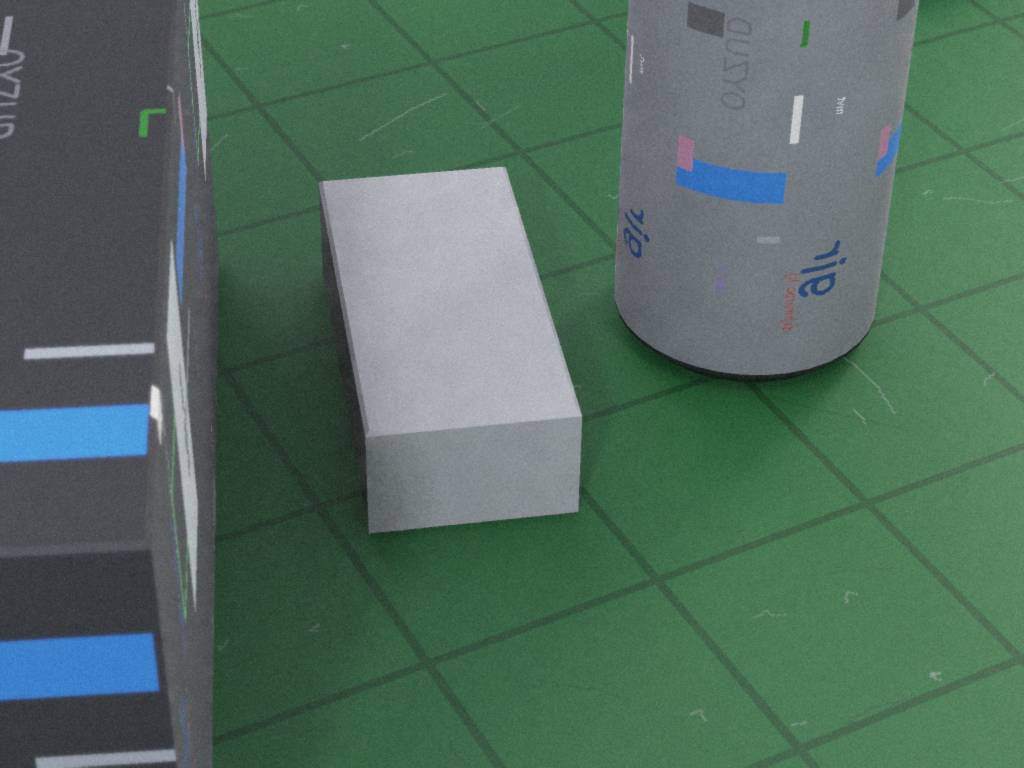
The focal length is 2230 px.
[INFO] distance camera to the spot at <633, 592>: 39.2 cm.
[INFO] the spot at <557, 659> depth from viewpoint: 37.9 cm.
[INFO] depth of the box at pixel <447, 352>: 40.6 cm.
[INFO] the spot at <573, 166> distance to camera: 50.1 cm.
